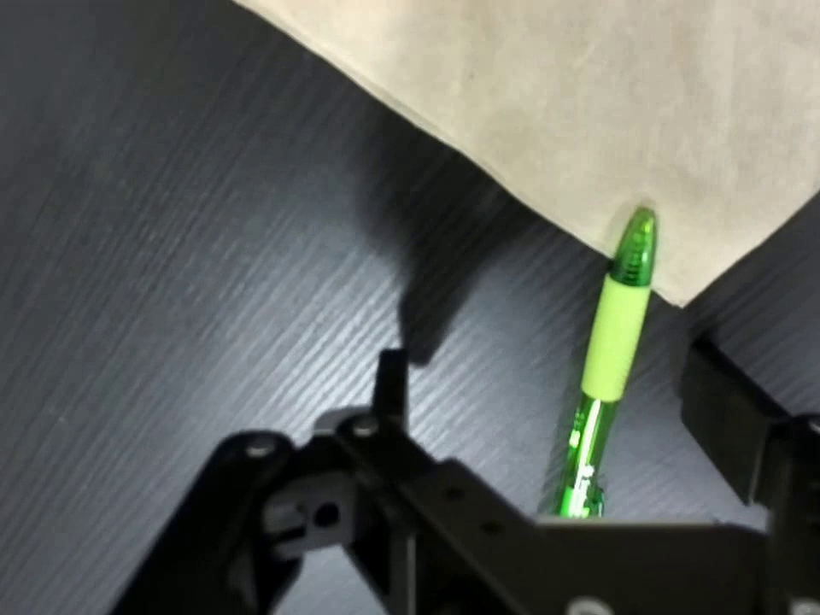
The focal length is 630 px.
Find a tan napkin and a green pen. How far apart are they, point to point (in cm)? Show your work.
Tan napkin: pixel (694, 103), depth ≈ 13.9 cm
Green pen: pixel (626, 287), depth ≈ 15.2 cm
Gap across the image ≈ 4.2 cm
Depth gap = 15.2 - 13.9 = 1.3 cm
Distance = √(gap across the image² + depth gap²) = √(4.2² + 1.3²) = 4.4 cm
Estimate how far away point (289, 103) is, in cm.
15.1
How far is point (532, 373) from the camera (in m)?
0.175
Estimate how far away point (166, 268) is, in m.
0.175
